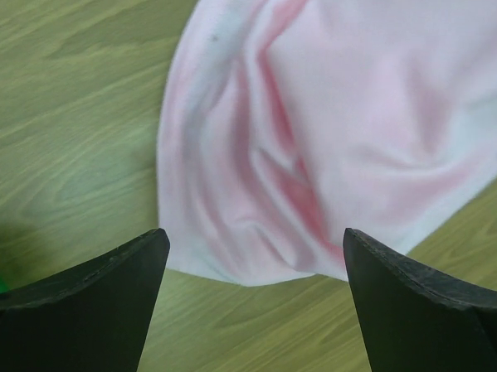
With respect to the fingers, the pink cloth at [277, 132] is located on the right.
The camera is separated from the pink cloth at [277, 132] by 228 millimeters.
